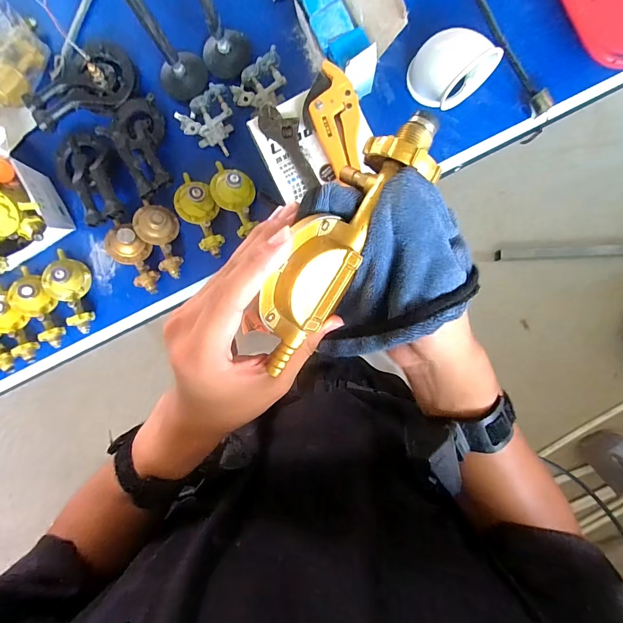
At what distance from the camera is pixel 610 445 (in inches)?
53.29

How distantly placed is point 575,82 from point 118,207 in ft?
2.967

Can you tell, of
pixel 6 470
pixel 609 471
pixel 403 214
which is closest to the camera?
pixel 403 214

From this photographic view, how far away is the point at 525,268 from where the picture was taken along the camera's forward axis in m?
1.389

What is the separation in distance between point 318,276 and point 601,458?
175.0cm

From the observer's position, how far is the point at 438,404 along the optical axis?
26.8 cm

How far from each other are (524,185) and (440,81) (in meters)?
1.063

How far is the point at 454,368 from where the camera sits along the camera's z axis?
247 millimetres

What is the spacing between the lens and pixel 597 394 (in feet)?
4.606

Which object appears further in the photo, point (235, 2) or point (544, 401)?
point (544, 401)

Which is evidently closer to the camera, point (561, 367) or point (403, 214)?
point (403, 214)

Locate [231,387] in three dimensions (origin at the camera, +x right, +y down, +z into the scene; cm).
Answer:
(-4.9, 4.7, 21.2)

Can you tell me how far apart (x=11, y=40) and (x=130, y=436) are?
0.902 m

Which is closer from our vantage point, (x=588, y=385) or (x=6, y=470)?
(x=588, y=385)

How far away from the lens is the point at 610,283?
137.8 cm

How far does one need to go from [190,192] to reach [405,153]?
544mm

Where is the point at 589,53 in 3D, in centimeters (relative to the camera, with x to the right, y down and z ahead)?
(50.0, -46.4, 61.8)

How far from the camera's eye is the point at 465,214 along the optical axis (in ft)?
4.929

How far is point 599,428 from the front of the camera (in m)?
1.402

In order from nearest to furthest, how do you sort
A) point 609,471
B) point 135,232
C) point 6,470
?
point 135,232 < point 609,471 < point 6,470

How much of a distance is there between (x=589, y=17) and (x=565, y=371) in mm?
1238

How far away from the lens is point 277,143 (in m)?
0.583

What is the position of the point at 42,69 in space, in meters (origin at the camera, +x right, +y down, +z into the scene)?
(-0.573, -0.516, 0.734)
